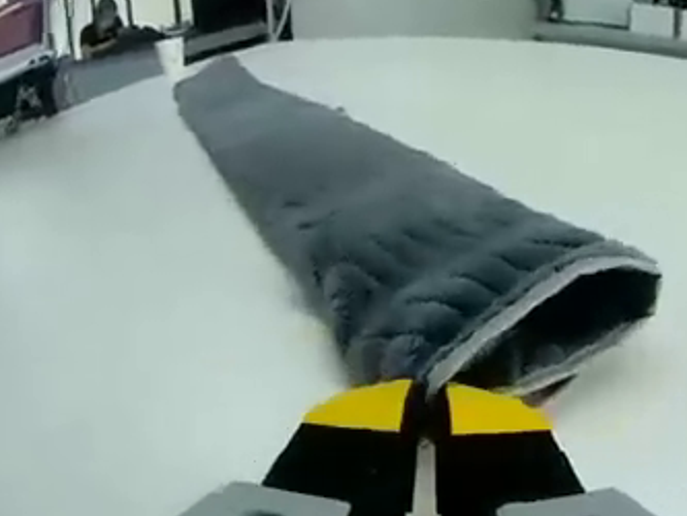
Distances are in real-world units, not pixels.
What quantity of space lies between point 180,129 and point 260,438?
0.450 m

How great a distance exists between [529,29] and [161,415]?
2.784 m

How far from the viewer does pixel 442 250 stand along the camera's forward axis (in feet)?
0.540

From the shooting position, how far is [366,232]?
193mm

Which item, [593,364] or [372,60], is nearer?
[593,364]

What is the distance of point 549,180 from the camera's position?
0.936ft

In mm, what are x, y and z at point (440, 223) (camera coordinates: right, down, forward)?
(41, -14, 180)

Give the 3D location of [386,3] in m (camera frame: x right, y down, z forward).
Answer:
(0.248, -1.683, 2.540)

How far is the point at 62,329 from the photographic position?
205 mm

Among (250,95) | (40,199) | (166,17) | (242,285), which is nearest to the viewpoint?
(242,285)

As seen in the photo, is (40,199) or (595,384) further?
(40,199)

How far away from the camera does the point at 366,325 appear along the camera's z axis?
15.8cm

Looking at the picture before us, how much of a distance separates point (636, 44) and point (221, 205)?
2.193 meters

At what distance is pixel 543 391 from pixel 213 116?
437mm

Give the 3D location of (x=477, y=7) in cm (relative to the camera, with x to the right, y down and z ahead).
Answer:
(80.6, -155.0, 229.7)

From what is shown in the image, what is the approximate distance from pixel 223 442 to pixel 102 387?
7.0 cm

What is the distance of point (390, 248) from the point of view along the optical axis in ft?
0.584

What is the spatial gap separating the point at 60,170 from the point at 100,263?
0.269 m

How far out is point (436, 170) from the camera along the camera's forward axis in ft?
0.810

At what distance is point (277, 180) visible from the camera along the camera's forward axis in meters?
0.283

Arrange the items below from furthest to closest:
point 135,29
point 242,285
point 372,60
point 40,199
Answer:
point 135,29
point 372,60
point 40,199
point 242,285

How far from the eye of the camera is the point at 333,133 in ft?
1.069
